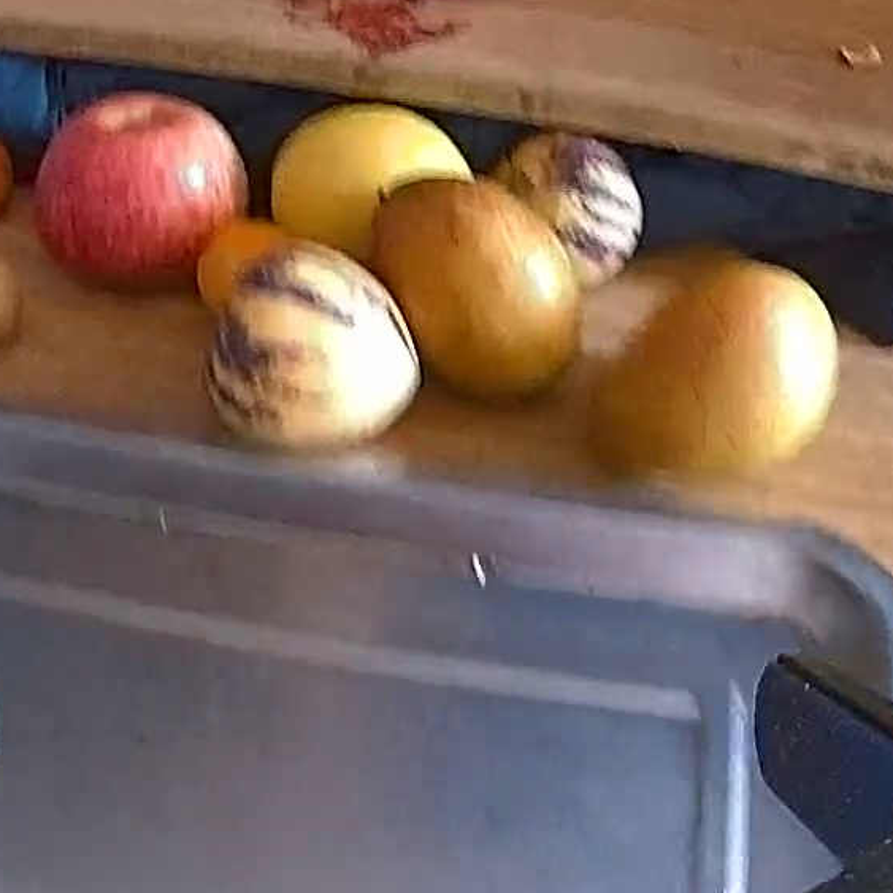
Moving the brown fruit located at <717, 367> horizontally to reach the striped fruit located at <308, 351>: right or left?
left
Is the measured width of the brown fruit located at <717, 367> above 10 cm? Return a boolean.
false
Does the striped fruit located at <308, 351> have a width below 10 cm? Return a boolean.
true
